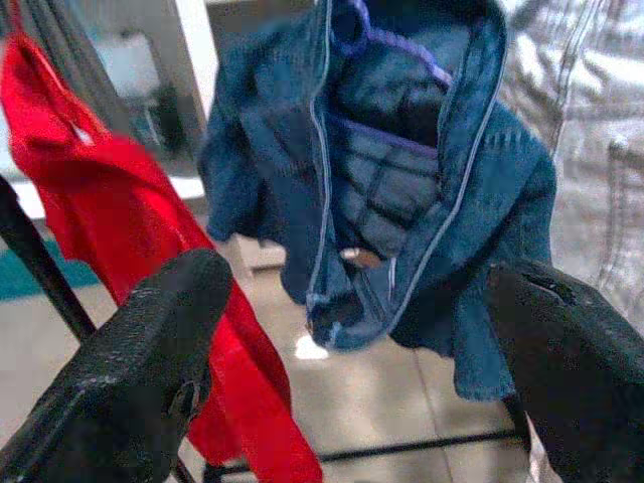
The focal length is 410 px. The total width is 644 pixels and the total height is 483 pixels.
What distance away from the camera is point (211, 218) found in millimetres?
514

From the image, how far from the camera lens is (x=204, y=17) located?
2.879 feet

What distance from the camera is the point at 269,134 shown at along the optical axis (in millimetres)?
374

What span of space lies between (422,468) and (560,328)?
875 millimetres

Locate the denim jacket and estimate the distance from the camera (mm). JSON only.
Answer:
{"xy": [403, 181], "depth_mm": 336}

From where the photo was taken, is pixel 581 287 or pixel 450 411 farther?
pixel 450 411

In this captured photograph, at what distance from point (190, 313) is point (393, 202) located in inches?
11.42

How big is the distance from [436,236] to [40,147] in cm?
25.1

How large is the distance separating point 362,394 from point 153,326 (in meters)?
0.956

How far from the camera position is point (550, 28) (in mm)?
325

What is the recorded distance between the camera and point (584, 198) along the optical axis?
363 millimetres

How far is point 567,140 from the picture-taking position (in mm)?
347

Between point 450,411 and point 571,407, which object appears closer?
point 571,407

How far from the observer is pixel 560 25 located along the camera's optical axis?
321mm

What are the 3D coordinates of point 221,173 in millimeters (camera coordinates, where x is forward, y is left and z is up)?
(464, 116, 77)

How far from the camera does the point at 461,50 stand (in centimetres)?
28.1

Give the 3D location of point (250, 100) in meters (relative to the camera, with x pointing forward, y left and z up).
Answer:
(0.387, 0.070, 0.134)

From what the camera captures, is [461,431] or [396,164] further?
[461,431]
